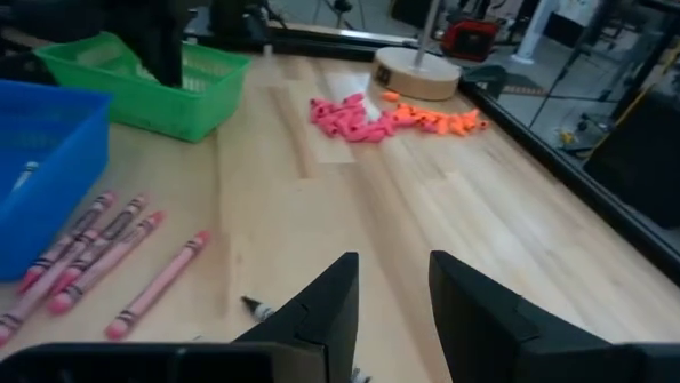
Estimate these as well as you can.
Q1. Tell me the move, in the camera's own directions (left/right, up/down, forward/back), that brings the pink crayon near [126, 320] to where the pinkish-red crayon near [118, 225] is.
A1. Left 1.5 inches, up 2.0 inches and forward 1.9 inches

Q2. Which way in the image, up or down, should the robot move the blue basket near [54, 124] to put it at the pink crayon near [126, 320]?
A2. Down

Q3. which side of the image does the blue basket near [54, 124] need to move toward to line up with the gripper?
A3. Right

